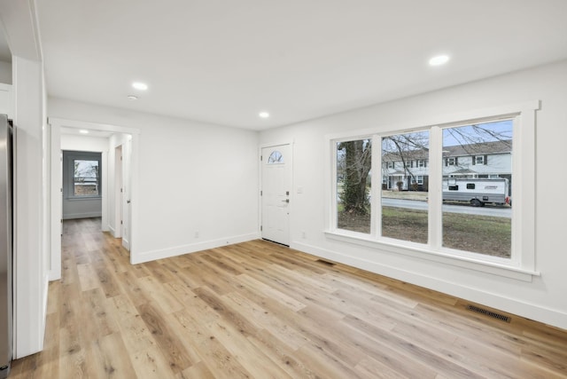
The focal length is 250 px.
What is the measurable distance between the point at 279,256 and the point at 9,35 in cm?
399

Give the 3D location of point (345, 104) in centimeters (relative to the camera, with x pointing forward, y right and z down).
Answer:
(373, 90, -125)

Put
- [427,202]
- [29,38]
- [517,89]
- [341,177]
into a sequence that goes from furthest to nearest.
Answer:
1. [341,177]
2. [427,202]
3. [517,89]
4. [29,38]

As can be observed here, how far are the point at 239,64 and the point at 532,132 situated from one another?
9.68 ft

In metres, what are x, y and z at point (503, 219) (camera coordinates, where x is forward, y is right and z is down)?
(2.81, 2.43, 0.33)

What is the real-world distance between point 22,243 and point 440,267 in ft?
13.6

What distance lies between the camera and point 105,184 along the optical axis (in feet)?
22.0

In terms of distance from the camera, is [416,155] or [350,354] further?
[416,155]

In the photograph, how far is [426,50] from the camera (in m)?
2.21

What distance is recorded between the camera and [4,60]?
8.41ft

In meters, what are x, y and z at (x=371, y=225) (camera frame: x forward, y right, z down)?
(3.88, 1.34, 0.54)

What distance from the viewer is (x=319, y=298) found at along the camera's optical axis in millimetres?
2961

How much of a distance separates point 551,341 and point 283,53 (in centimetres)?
342

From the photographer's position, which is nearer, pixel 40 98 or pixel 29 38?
pixel 29 38

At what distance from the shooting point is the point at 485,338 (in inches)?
87.7

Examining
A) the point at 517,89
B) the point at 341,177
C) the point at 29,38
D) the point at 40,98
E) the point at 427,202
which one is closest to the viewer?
the point at 29,38

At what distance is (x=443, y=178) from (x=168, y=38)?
3317 millimetres

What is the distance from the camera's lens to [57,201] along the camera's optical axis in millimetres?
3447

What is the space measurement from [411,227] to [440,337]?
61.9 inches

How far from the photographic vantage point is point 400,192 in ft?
11.9

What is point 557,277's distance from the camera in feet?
7.87

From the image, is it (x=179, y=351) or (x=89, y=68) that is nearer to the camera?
(x=179, y=351)

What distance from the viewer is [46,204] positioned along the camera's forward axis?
3322 millimetres
